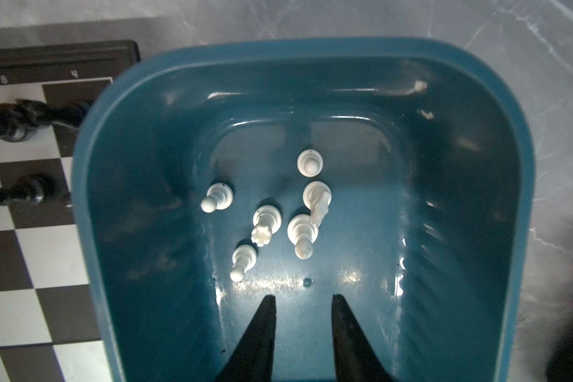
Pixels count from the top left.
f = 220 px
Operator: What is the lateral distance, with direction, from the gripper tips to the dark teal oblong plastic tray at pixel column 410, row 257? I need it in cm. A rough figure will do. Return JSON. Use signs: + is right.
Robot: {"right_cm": 7}
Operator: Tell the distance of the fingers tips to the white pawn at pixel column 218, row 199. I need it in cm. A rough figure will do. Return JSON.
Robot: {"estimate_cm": 7}
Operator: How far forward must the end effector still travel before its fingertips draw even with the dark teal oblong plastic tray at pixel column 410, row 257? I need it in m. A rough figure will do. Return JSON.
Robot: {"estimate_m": 0.05}
